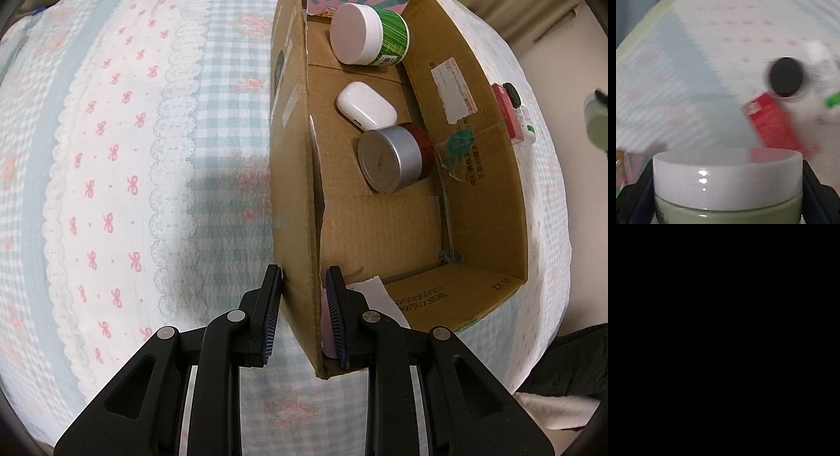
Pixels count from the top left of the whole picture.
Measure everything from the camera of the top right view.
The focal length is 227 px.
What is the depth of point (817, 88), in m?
0.268
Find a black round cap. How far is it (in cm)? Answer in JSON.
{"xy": [786, 77], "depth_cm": 28.4}
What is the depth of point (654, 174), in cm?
8.7
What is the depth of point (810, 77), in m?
0.300
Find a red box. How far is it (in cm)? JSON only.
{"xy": [772, 123], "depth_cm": 27.8}
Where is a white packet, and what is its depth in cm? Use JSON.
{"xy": [830, 79], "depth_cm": 25.1}
